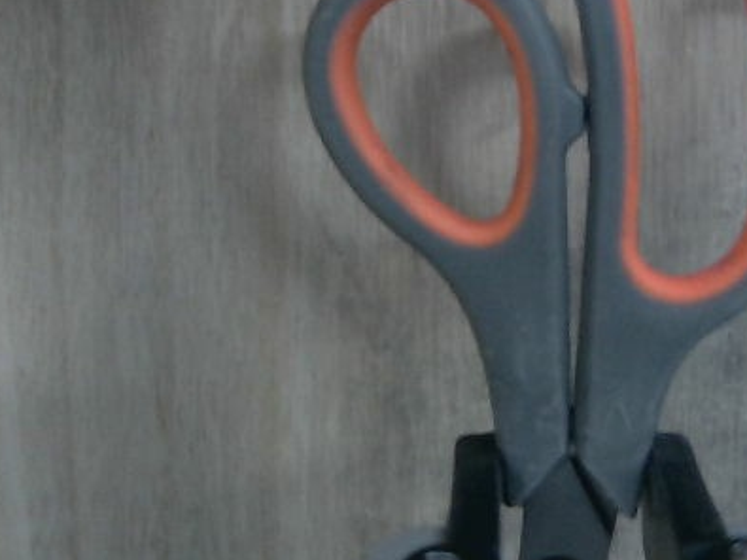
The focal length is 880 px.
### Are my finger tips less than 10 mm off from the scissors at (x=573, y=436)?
No

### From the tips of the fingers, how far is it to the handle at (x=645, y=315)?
approx 1.8 in

